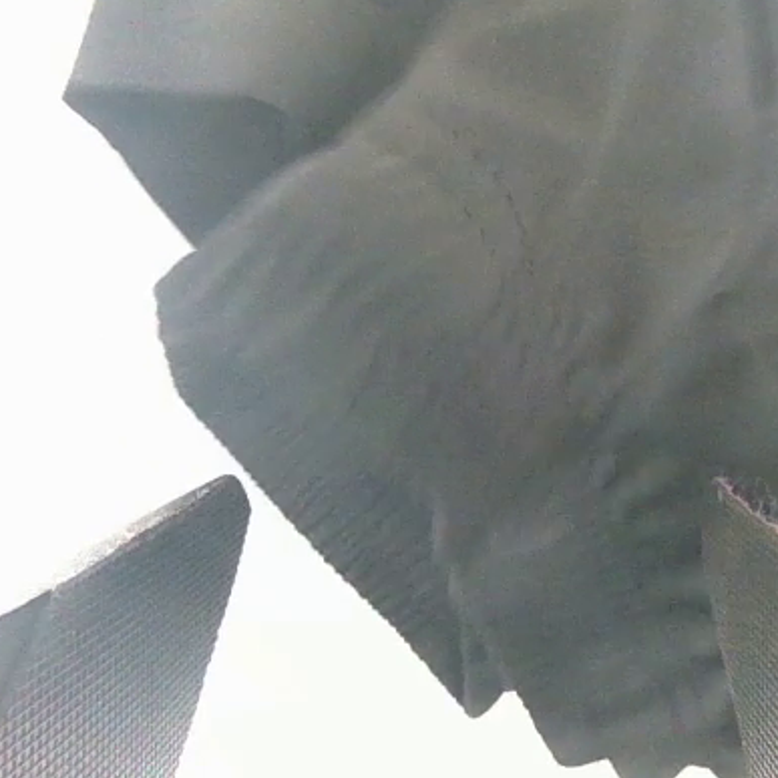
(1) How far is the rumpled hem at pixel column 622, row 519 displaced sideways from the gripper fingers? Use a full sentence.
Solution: The off-center distance of the rumpled hem at pixel column 622, row 519 from the gripper centerline is 30 mm to the right.
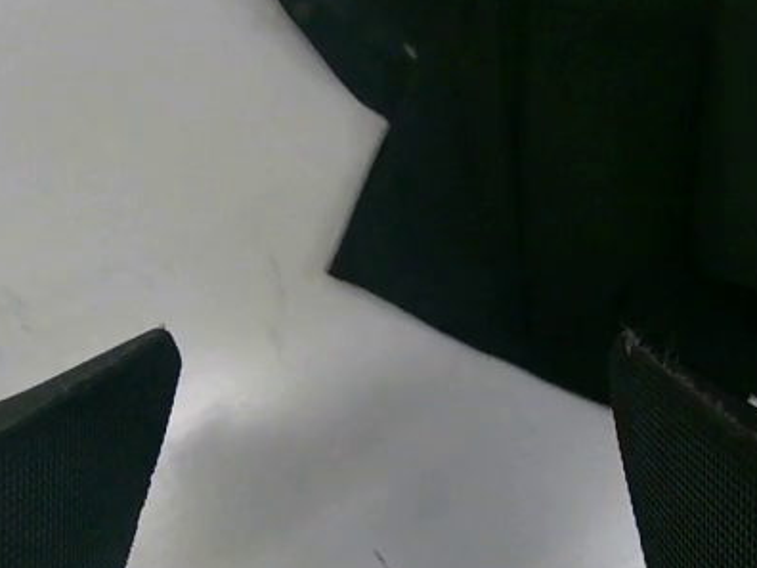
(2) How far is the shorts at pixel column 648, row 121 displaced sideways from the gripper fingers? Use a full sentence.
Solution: The off-center distance of the shorts at pixel column 648, row 121 from the gripper centerline is 119 mm to the right.
